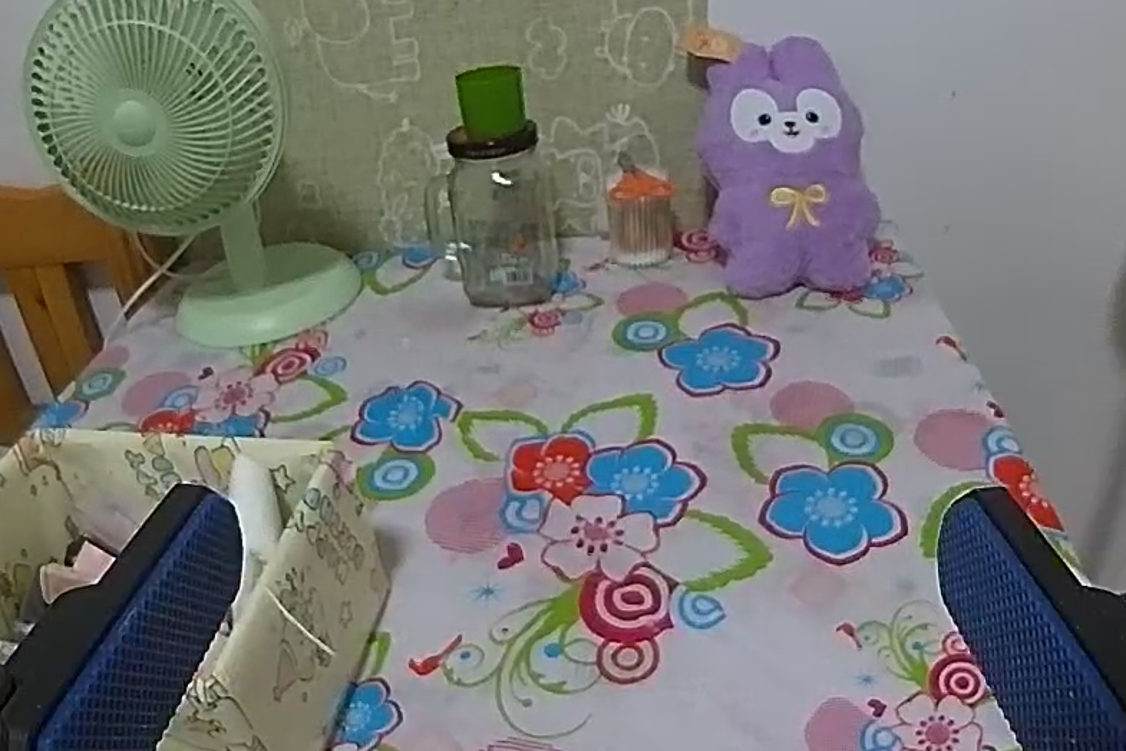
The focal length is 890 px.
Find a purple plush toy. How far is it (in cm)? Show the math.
Position in the image: (796, 213)
Edges: (713, 179), (859, 158)
Span in the image = √((859 - 713)² + (179 - 158)²) = 148 px
True span ≈ 12.2 cm
Depth = focal length × true span / span in the image = 890 × 12.2 / 148 = 73.4 cm
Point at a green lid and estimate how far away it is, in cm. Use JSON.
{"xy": [486, 89], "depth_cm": 66.6}
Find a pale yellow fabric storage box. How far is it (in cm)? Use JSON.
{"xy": [247, 737], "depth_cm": 27.2}
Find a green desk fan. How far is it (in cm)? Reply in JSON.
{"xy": [151, 63], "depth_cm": 56.6}
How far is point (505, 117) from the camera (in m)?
0.677
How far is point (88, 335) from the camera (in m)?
0.903
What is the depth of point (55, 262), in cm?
85.4
